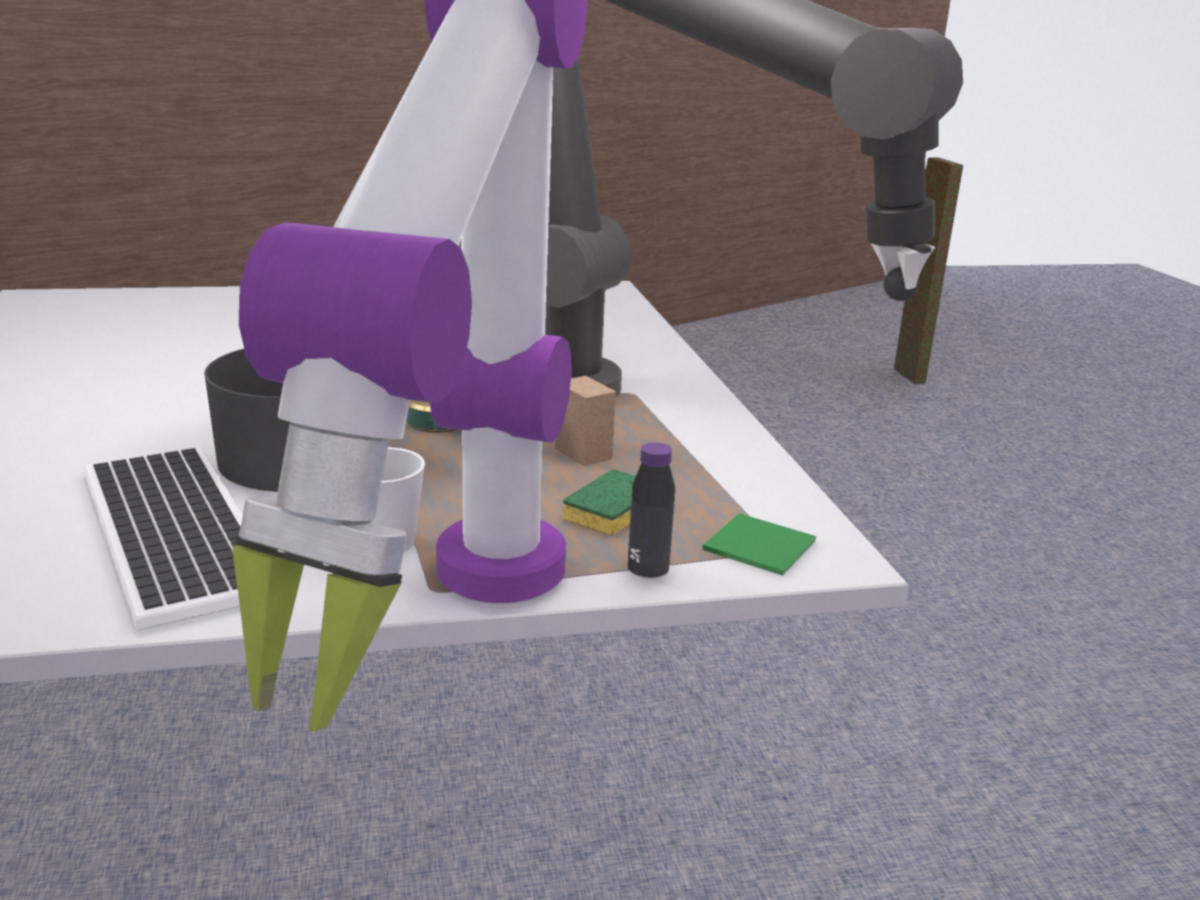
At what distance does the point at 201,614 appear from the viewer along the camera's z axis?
95.9 centimetres

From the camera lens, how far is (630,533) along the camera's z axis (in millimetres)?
1050

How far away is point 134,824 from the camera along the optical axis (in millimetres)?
1933

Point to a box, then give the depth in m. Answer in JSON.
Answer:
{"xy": [588, 422], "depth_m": 1.271}

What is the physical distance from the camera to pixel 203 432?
1.34m

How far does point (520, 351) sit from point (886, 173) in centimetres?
49.4

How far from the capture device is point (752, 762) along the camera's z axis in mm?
2159

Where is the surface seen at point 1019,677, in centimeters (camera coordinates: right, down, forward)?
(97.7, 53.0, 247.2)

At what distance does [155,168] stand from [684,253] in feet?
7.75

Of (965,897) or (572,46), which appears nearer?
(572,46)

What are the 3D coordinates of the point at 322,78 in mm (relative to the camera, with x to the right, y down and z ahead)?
(-910, -1218, 3480)

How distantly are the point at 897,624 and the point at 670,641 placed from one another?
0.59 m

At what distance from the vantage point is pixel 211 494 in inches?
45.12

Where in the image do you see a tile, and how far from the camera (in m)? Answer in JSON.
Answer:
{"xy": [760, 543], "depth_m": 1.115}

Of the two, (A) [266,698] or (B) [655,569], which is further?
(B) [655,569]

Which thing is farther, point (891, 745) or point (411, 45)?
point (411, 45)

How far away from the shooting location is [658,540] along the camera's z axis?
40.83 inches

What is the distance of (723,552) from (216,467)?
0.60 metres

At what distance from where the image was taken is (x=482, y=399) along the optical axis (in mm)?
930
